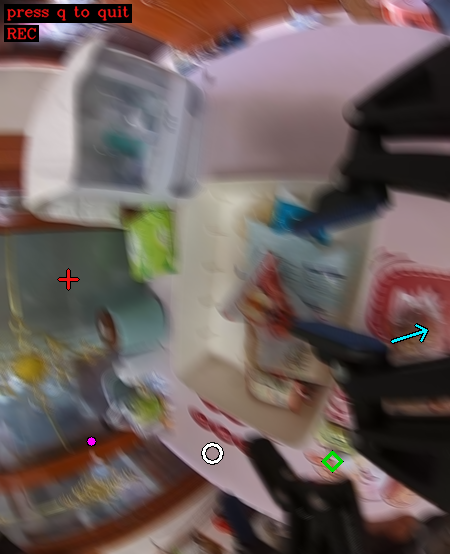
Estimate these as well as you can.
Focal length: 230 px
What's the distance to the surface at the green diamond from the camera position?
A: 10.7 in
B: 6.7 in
A
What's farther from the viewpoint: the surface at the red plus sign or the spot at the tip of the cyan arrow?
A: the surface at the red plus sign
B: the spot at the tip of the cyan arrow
A
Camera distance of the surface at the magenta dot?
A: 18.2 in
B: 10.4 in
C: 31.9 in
A
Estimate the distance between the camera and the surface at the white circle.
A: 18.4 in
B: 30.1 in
A
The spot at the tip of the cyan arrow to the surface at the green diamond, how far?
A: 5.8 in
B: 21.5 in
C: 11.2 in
C
